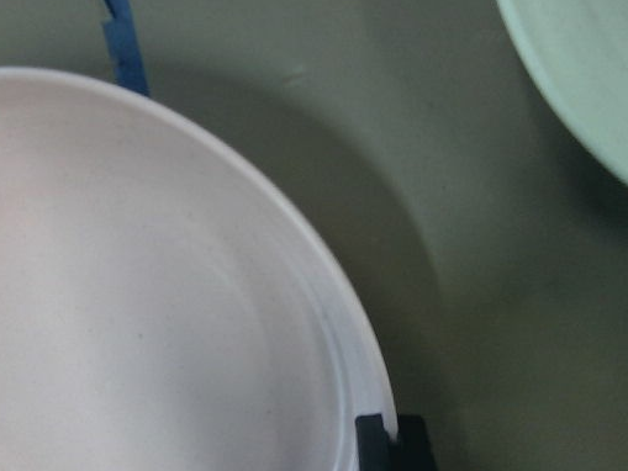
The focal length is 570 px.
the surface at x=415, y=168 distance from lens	184 mm
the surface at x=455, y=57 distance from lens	175 mm
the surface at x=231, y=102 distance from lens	189 mm
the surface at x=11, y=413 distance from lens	218 mm
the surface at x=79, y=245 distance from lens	202 mm
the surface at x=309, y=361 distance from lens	189 mm
